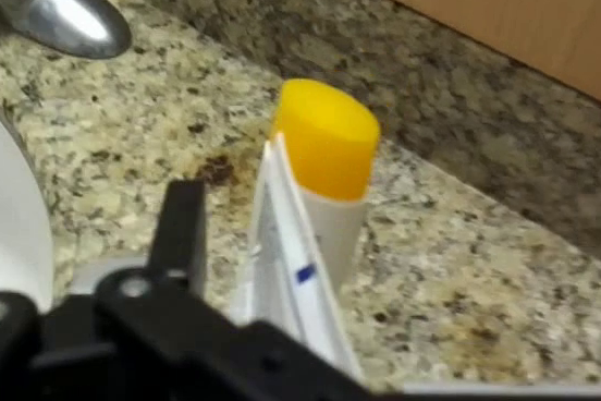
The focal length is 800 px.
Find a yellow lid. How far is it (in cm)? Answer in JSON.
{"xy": [328, 124], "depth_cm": 25.2}
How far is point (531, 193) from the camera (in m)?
0.383
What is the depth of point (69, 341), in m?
0.112
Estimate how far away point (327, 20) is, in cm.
40.5
